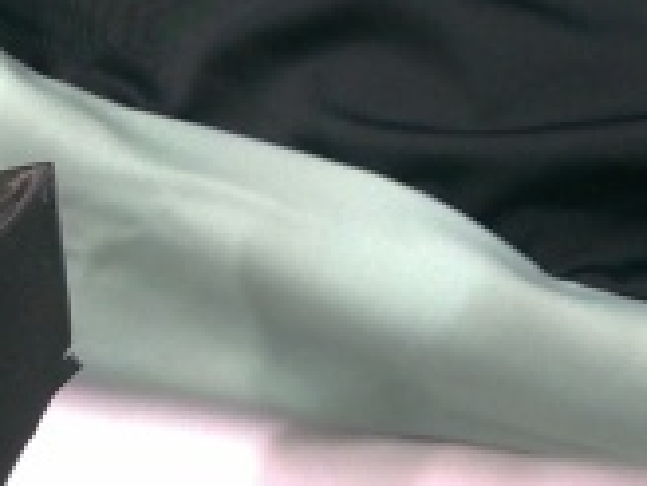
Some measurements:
From where the picture was taken, the point at (25, 227) is about 9 centimeters away.
In this image, the depth of the point at (88, 353) is roughly 16 centimeters.
In camera coordinates, the point at (550, 73) has a depth of 16 centimeters.
From the viewpoint of this photo, the point at (293, 104) is 16 centimeters away.
